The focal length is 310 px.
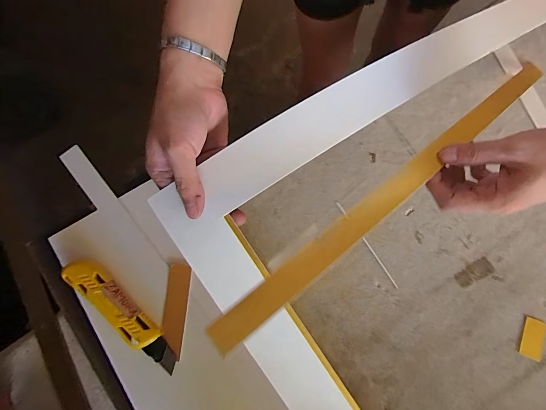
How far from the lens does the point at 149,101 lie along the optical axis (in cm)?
193.6

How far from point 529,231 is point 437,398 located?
0.757 ft

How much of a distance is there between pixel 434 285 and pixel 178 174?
0.316 metres

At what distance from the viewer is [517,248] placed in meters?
0.358

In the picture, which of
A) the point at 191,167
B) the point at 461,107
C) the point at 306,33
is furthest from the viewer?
the point at 306,33

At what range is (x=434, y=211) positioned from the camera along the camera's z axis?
0.377m

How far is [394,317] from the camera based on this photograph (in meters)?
0.355

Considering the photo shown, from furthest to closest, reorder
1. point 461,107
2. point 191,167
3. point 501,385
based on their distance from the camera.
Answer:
point 461,107 → point 501,385 → point 191,167

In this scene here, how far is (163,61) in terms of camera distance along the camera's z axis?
0.894 ft

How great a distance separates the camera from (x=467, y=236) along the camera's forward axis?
36.6cm

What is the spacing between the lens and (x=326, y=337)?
353mm

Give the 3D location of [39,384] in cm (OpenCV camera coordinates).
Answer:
(-26.2, 20.3, 37.5)

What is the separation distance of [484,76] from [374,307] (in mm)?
350

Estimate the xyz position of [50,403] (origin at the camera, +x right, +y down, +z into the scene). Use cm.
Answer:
(-25.3, 22.8, 38.0)

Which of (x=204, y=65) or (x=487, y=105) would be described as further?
(x=487, y=105)

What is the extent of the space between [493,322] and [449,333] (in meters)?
0.054

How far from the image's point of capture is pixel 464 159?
272 millimetres

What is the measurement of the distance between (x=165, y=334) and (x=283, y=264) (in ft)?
0.655

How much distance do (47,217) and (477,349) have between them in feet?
2.433

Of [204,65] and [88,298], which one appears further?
[88,298]

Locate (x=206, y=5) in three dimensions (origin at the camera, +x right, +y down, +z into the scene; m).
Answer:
(-0.059, -0.179, 0.285)

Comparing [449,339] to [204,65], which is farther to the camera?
[449,339]

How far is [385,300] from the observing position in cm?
35.8
